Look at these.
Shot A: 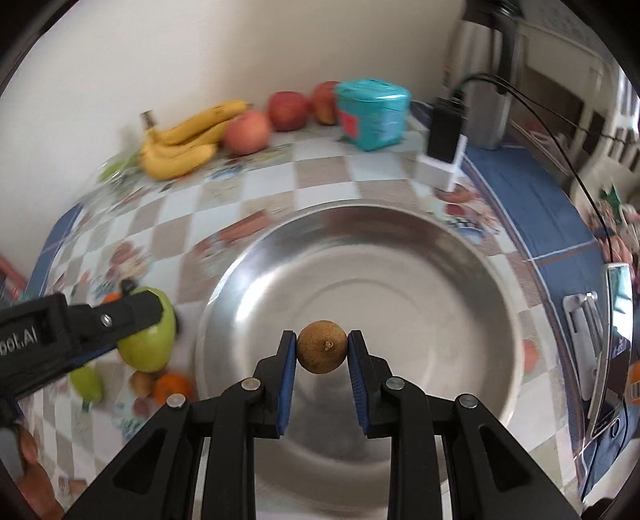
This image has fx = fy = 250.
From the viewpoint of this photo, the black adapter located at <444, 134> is 20.1 cm away.
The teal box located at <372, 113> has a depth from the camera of 24.7 cm.
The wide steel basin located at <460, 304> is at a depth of 17.4 cm.
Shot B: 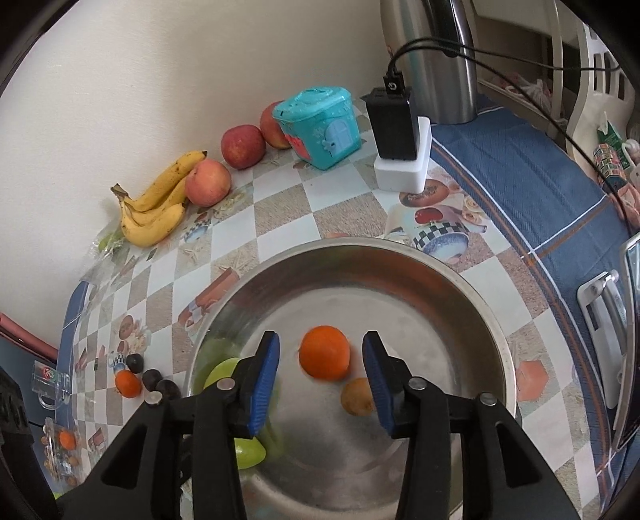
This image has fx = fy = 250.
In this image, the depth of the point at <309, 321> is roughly 19.5 cm.
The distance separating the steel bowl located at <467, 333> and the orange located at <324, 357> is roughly 9.1 cm.
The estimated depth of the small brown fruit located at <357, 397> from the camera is 13.5 cm.
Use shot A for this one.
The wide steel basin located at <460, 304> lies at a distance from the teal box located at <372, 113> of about 23.7 cm.
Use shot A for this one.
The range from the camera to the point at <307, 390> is 16.3 cm.
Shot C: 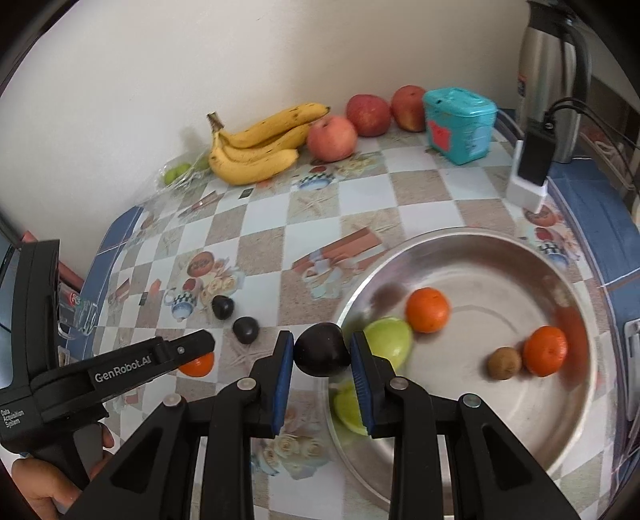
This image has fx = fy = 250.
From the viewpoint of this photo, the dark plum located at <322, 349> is 11.4 cm away.
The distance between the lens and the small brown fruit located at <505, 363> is 13.1 cm.
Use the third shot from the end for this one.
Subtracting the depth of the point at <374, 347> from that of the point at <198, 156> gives 14.3 cm.
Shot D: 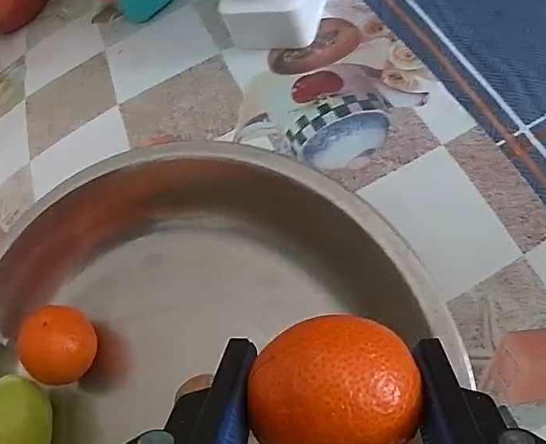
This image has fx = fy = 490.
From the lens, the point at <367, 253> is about 16.6 cm away.
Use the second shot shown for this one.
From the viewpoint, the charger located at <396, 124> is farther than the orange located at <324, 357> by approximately 3.2 cm.
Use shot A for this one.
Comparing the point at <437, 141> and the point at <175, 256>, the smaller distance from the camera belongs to the point at <437, 141>.
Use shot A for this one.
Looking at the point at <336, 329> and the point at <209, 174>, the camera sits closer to the point at <336, 329>.
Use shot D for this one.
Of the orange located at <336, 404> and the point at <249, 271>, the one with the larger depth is the point at <249, 271>.
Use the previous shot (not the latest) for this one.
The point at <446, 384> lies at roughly 16.0 cm from the camera.
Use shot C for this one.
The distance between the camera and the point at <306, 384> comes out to 19.6 cm.
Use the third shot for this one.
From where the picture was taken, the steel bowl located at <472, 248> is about 18.4 cm away.
